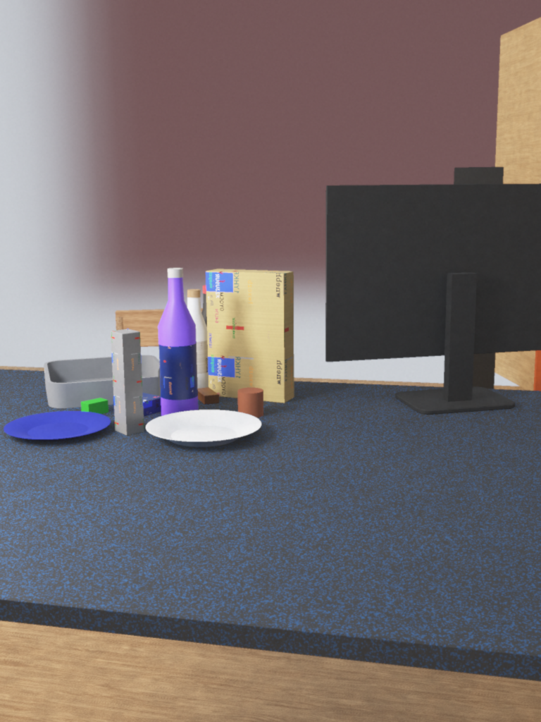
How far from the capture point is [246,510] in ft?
3.98

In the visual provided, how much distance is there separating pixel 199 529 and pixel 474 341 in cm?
88.4

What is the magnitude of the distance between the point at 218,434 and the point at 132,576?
58.5cm

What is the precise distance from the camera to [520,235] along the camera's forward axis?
1.77 metres

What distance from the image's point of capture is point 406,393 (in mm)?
1859

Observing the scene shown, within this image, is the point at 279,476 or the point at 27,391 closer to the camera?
the point at 279,476

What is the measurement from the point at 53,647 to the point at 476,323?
67.47 inches

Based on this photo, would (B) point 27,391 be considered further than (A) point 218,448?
Yes

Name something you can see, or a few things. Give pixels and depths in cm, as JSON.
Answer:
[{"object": "block", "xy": [208, 395], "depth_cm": 181.3}, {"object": "plate", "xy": [203, 427], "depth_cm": 162.4}]

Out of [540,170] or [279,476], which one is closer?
[279,476]

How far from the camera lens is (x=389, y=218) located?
5.577ft

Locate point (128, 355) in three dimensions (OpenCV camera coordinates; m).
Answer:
(-0.265, -0.011, 1.565)

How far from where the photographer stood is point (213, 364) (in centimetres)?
187.6

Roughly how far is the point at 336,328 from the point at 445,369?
0.26m

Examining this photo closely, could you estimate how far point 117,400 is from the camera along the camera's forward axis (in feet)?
5.24

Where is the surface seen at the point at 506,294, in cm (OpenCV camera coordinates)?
(50.4, -14.2, 178.9)

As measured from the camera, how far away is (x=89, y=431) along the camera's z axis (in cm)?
157.4

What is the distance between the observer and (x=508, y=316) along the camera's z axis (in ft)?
5.91
